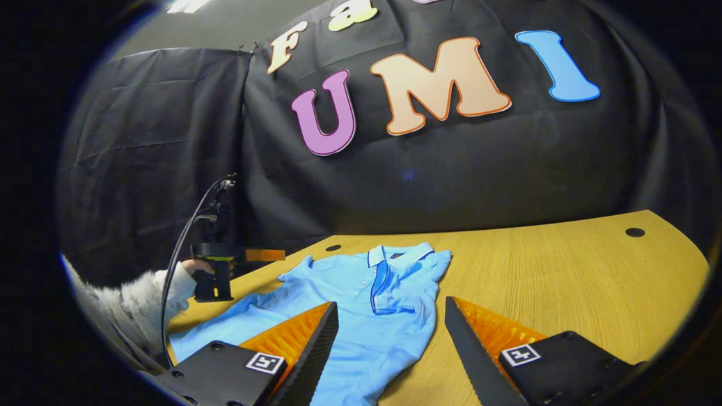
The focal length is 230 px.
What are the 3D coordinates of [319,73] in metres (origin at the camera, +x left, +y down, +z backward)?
(0.181, -0.571, -0.726)

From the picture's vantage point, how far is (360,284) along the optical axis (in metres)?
0.42

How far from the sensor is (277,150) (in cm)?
89.7

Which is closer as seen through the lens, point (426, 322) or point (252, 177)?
point (426, 322)

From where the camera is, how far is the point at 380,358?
0.680 ft

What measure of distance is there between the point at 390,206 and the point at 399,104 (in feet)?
1.19

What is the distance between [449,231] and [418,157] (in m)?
0.27

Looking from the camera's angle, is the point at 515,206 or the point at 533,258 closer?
the point at 533,258

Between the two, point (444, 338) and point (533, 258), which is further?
point (533, 258)

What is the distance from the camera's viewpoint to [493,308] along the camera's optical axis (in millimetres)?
245

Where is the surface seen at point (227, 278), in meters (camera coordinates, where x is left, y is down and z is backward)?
(0.266, 0.162, -0.354)

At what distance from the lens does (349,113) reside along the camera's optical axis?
2.232 feet

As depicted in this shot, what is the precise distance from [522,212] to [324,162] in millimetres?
674

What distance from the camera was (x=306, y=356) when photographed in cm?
7.6

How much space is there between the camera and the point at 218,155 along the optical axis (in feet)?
2.88

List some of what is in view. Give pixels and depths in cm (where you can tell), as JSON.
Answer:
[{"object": "pale fuzzy sleeve", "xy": [131, 305]}, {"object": "shirt", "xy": [360, 298], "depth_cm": 37.0}, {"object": "light wooden table", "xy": [570, 278], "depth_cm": 21.7}, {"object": "dark cable", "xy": [174, 258]}]

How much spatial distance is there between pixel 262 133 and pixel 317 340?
41.45 inches

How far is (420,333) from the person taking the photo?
23.5cm
